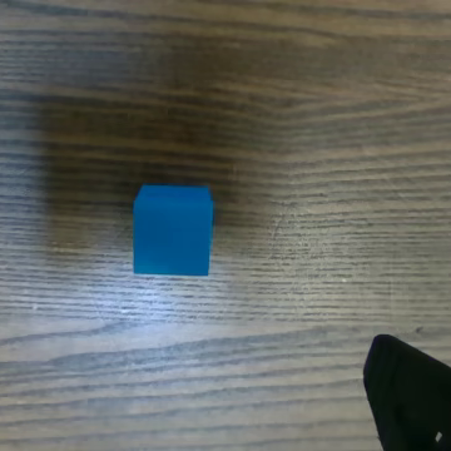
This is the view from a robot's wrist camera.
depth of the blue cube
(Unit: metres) 0.132 meters.
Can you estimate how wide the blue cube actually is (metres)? 0.025 meters.
